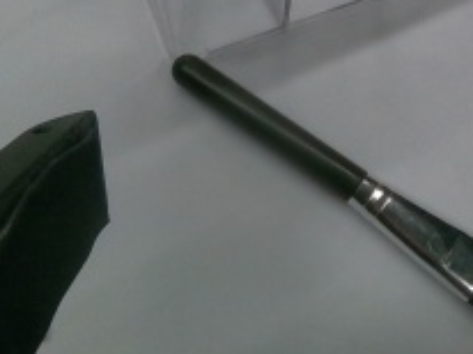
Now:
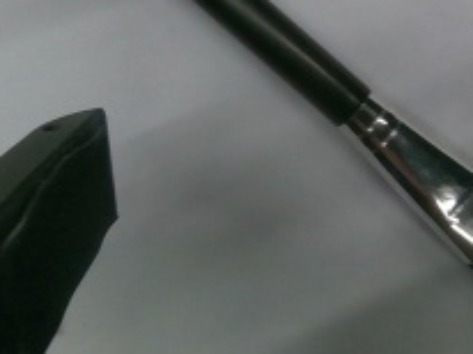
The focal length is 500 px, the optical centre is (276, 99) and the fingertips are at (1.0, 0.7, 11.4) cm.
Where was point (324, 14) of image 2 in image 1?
[326, 128]
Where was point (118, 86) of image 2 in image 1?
[172, 189]
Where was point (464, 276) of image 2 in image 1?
[464, 313]
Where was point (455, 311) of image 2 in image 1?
[458, 344]
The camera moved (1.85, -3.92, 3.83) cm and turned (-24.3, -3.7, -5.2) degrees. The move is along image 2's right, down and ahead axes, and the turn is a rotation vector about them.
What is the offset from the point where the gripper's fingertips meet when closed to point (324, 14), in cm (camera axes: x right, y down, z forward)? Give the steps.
Same point in image 1: (326, 128)
Lens distortion: small
Without the rotation = (326, 128) rotated by (24.3, 3.7, 5.2) degrees = (371, -87)
Disparity in y = -87 - 14 = -101 px
Pixels from centre = -87 - 99 = -186 px
Depth = (focal length * move down - pixels from centre * move ahead) / disparity = (500 * (-3.92) - (-186) * 3.83) / (-101) = (-1960 - (-712.38)) / (-101) = -1247.62 / (-101) = 12.4 cm
Right of the camera = (x - centre x) * depth / focal length = (324 - 276) * 12.4 / 500 = 1.2 cm
Down from the camera = (y - centre y) * depth / focal length = (14 - 99) * 12.4 / 500 = -2.1 cm
From the fingertips = (right, down, depth) - fingertips = (1.2, -2.1, 12.4) - (1.0, 0.7, 11.4) = (0.2, -2.8, 1.0) cm
Between the fingers? no
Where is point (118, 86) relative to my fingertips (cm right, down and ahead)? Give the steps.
Same point in image 1: (172, 189)
Lens distortion: small
Without the rotation = (172, 189) rotated by (24.3, 3.7, 5.2) degrees = (206, -35)
Disparity in y = -35 - 86 = -121 px
Pixels from centre = -35 - 99 = -134 px
Depth = (focal length * move down - pixels from centre * move ahead) / disparity = (500 * (-3.92) - (-134) * 3.83) / (-121) = (-1960 - (-513.22)) / (-121) = -1446.78 / (-121) = 12.0 cm
Right of the camera = (x - centre x) * depth / focal length = (118 - 276) * 12.0 / 500 = -3.8 cm
Down from the camera = (y - centre y) * depth / focal length = (86 - 99) * 12.0 / 500 = -0.3 cm
From the fingertips = (right, down, depth) - fingertips = (-3.8, -0.3, 12.0) - (1.0, 0.7, 11.4) = (-4.8, -1.0, 0.6) cm
Between the fingers? maybe
